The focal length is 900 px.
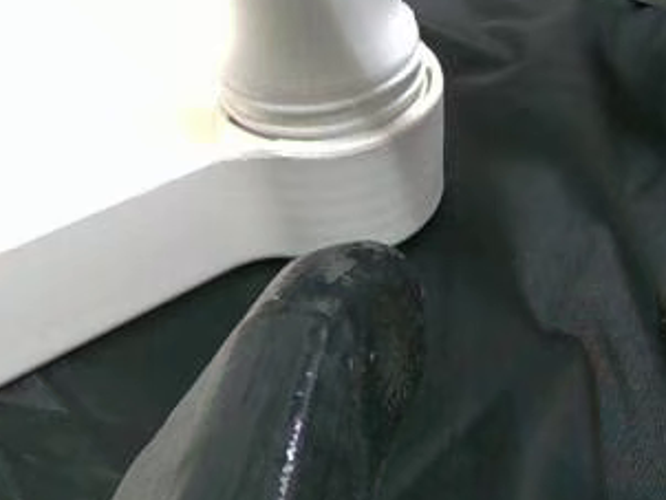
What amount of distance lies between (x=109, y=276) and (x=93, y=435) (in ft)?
0.107

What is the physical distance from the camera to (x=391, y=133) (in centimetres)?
20.3

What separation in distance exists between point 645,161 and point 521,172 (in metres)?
0.034

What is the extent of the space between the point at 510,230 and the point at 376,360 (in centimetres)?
15.4

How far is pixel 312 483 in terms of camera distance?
0.208 feet

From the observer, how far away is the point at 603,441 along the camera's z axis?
0.581 ft

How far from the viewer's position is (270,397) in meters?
0.068

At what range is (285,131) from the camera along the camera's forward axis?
200mm

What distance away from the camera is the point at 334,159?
201 mm

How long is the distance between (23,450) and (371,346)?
5.20 inches

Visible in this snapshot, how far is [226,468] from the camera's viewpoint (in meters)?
0.063

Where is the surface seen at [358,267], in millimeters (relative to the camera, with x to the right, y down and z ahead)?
(3, 2, 89)

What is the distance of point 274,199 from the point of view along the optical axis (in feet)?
0.679

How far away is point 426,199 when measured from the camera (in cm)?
22.1

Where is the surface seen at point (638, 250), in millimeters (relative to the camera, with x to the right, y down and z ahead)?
(75, 0, 214)

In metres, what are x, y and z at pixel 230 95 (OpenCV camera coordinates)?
(-0.022, -0.034, 0.204)

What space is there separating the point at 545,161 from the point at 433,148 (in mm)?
44

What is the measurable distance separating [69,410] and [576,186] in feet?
0.441
